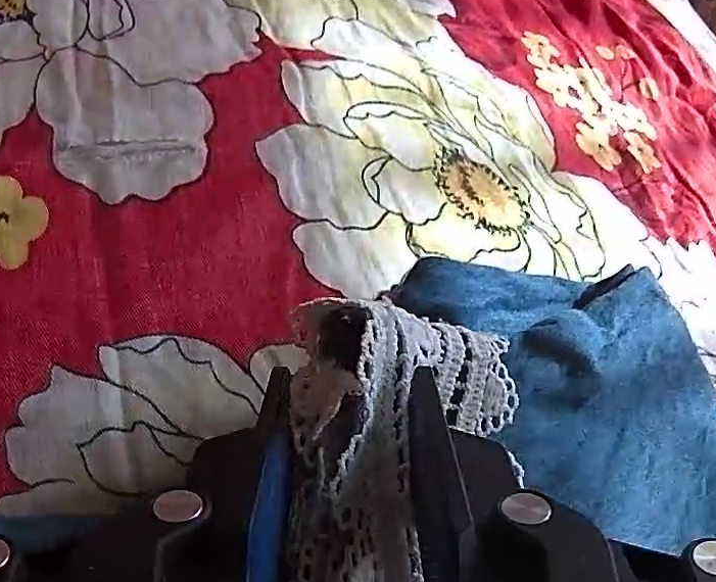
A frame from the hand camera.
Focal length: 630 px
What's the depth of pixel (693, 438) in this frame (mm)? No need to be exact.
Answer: 184
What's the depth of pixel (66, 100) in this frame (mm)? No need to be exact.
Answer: 175
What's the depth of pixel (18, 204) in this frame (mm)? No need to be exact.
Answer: 155
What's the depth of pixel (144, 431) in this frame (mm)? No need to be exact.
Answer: 145
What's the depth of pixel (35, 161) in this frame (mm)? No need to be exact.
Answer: 163
